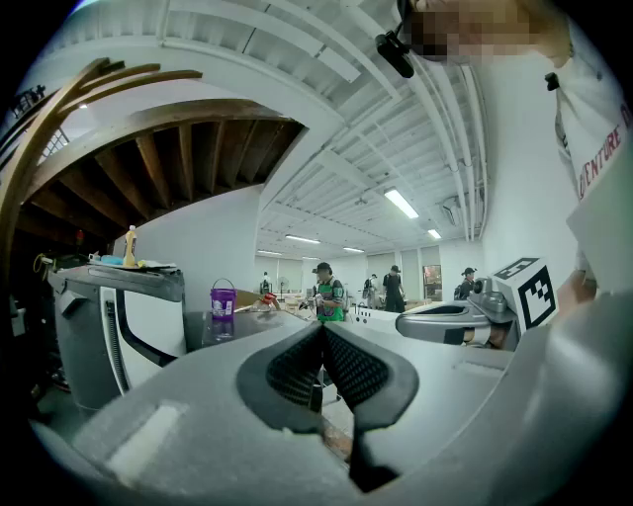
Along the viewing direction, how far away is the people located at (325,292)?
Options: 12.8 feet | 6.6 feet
6.6 feet
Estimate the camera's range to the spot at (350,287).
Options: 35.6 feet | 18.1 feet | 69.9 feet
18.1 feet
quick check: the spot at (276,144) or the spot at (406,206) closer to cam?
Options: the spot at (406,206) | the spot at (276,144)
the spot at (276,144)
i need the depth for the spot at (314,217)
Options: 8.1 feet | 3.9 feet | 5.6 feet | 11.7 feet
11.7 feet
